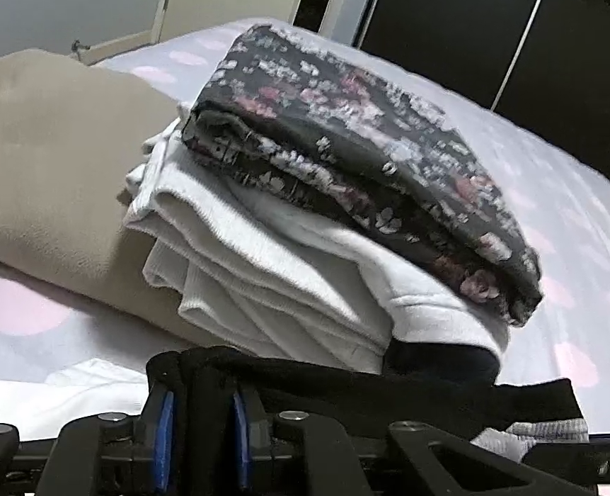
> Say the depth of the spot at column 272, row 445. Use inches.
4.0
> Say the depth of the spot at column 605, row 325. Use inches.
25.4
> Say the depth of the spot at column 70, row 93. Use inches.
17.0
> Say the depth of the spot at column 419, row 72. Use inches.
95.1
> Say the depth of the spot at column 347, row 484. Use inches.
3.0
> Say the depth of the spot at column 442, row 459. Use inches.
3.5
